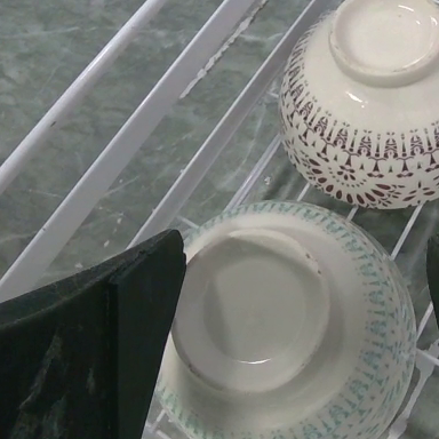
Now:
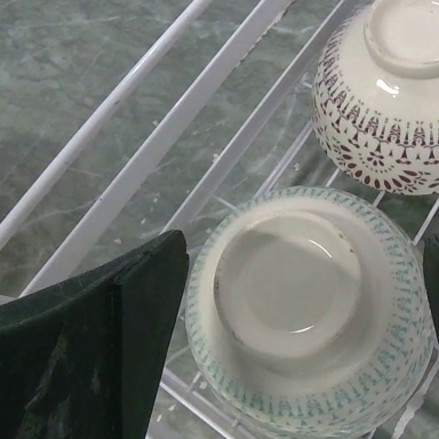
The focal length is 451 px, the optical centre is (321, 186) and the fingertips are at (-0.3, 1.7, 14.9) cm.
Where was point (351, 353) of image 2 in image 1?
[320, 384]
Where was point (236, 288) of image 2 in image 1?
[194, 315]
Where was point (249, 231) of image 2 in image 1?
[210, 252]
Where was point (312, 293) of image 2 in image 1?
[277, 319]
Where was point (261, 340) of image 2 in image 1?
[220, 371]
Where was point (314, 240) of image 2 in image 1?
[278, 261]
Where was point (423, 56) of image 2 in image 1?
[392, 63]
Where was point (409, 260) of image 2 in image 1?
[384, 279]
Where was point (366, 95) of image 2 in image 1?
[333, 106]
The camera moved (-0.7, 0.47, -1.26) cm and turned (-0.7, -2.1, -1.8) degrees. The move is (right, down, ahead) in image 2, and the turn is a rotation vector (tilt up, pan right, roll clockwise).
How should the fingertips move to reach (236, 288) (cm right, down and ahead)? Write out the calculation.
Same point in image 1: (194, 315)
Lens distortion: small
With the camera's turn undone = (194, 315) rotated by (0.7, 2.1, 1.8) degrees = (208, 304)
Disparity in x = 208 − 236 = -28 px
Pixels from centre = 208 − 321 = -113 px
Depth = (focal length × move right − pixels from centre × move ahead) / disparity = (451 × (-0.7) − (-113) × (-1.26)) / (-28) = (-315.7 − 142.38) / (-28) = -458.08 / (-28) = 16.4 cm
Right of the camera = (x − centre x) × depth / focal length = (236 − 321) × 16.4 / 451 = -3.1 cm
Down from the camera = (y − centre y) × depth / focal length = (288 − 186) × 16.4 / 451 = 3.7 cm
Offset = (right, down, depth) − fingertips = (-3.1, 3.7, 16.4) − (-0.3, 1.7, 14.9) = (-2.8, 2.0, 1.5) cm
Would closing now pinch that exact spot? no
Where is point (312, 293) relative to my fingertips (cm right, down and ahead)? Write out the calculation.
Same point in image 1: (277, 319)
Lens distortion: small
With the camera's turn undone = (277, 319) rotated by (0.7, 2.1, 1.8) degrees = (290, 311)
Disparity in x = 290 − 312 = -22 px
Pixels from centre = 290 − 321 = -31 px
Depth = (focal length × move right − pixels from centre × move ahead) / disparity = (451 × (-0.7) − (-31) × (-1.26)) / (-22) = (-315.7 − 39.06) / (-22) = -354.76 / (-22) = 16.1 cm
Right of the camera = (x − centre x) × depth / focal length = (312 − 321) × 16.1 / 451 = -0.3 cm
Down from the camera = (y − centre y) × depth / focal length = (293 − 186) × 16.1 / 451 = 3.8 cm
Offset = (right, down, depth) − fingertips = (-0.3, 3.8, 16.1) − (-0.3, 1.7, 14.9) = (0.0, 2.1, 1.2) cm
Would closing now pinch that exact spot? no
